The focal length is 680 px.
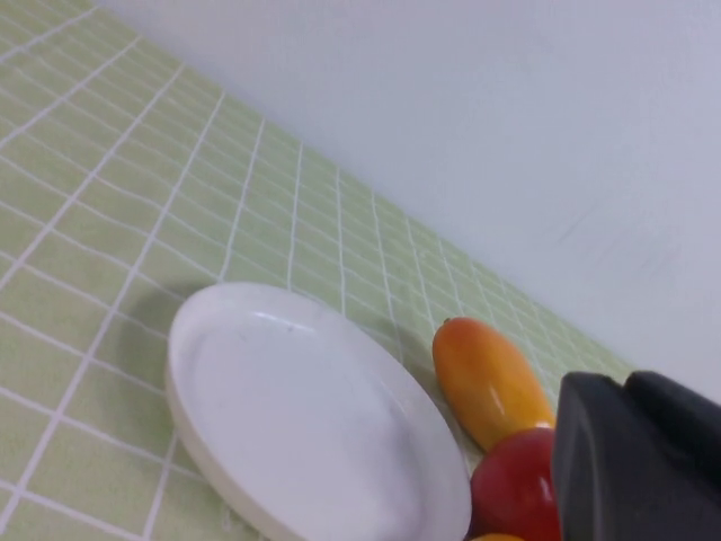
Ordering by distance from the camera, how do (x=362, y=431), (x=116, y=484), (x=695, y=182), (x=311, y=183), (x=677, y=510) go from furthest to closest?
1. (x=695, y=182)
2. (x=311, y=183)
3. (x=362, y=431)
4. (x=116, y=484)
5. (x=677, y=510)

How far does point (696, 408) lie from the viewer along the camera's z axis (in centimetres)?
9.7

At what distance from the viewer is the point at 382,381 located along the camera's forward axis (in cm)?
43.3

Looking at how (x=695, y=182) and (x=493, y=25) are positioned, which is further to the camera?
(x=695, y=182)

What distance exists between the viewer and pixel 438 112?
70.9cm

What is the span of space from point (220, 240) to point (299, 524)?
0.720 ft

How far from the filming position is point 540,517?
34.2 centimetres

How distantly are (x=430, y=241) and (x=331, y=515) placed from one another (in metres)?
0.468

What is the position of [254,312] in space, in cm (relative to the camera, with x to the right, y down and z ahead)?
(-6.0, 1.6, 40.2)

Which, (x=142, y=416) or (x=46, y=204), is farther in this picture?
(x=46, y=204)

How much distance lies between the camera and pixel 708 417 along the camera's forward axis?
9.4 centimetres

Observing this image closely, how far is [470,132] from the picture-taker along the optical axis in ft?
2.355

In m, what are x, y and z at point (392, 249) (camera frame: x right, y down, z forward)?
(0.035, -0.035, 0.659)

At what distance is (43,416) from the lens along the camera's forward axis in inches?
10.52

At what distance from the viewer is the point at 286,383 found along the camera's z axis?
377 millimetres

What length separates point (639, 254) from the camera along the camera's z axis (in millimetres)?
784

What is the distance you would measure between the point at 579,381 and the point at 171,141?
18.90 inches

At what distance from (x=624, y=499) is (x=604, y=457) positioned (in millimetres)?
11

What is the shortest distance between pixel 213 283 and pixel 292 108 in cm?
35.1

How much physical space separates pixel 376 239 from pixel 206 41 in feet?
0.862

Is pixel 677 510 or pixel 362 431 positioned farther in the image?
pixel 362 431

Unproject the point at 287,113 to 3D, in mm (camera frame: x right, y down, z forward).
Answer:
(-72, -181, 715)

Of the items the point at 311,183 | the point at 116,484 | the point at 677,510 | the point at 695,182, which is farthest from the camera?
the point at 695,182
